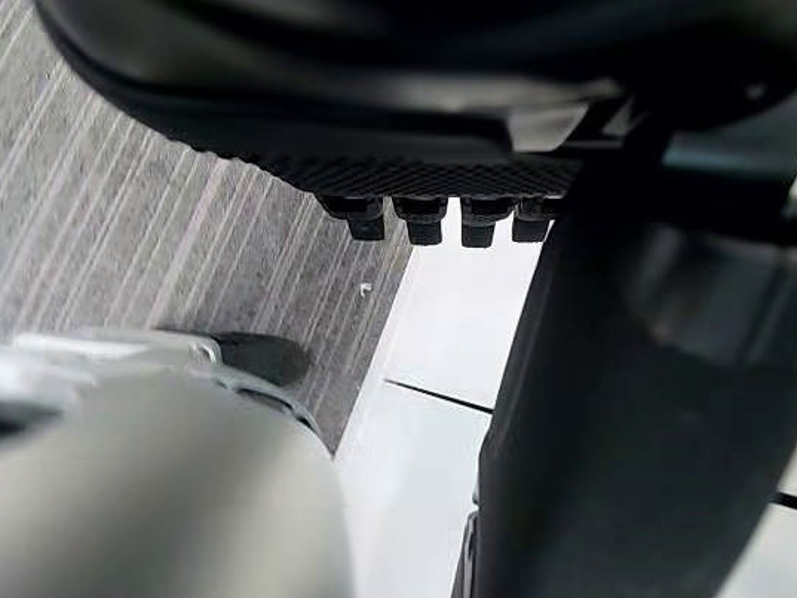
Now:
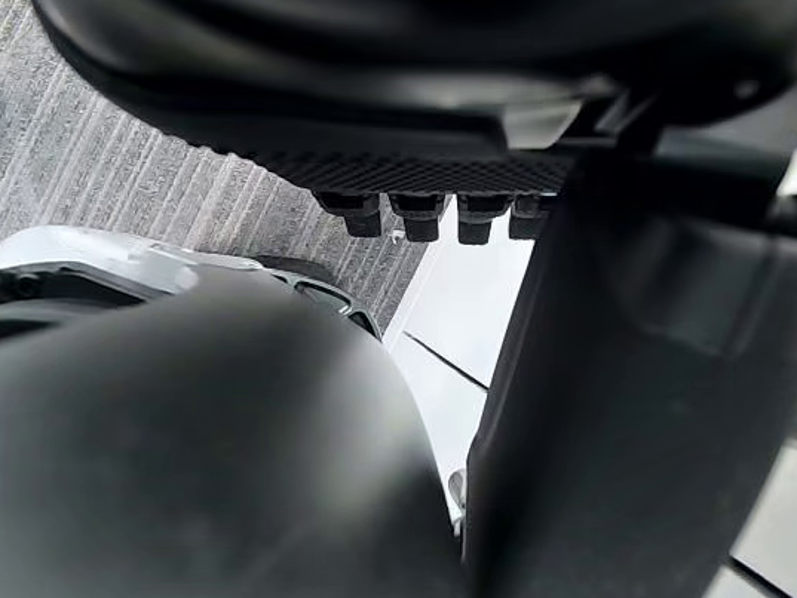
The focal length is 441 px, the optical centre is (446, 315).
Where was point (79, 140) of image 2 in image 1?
[30, 228]
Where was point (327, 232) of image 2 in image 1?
[295, 292]
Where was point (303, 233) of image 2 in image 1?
[271, 296]
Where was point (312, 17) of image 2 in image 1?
on the gripper
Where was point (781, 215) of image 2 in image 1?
on the gripper
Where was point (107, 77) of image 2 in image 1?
on the gripper
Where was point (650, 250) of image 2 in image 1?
on the gripper
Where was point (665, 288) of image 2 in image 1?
on the gripper
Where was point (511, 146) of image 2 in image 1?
on the gripper
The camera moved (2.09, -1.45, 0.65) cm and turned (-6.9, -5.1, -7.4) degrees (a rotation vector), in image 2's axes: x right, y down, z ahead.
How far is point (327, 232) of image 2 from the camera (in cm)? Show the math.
Same point in image 1: (295, 292)
Lens distortion: small
With the camera's turn undone = (295, 292) rotated by (6.9, 5.1, 7.4) degrees = (343, 223)
Parallax in x = 343 − 327 = 16 px
Pixels from centre = 343 − 446 = -103 px
Depth = (focal length × move right − pixels from centre × move ahead) / parallax = (441 × 2.09 − (-103) × 0.65) / 16 = (921.69 − (-66.95)) / 16 = 988.64 / 16 = 61.8 cm
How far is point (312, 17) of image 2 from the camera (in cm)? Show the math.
Same point in image 1: it moves with the camera, so can't triangulate
Depth by eye ≈ 4.5 cm
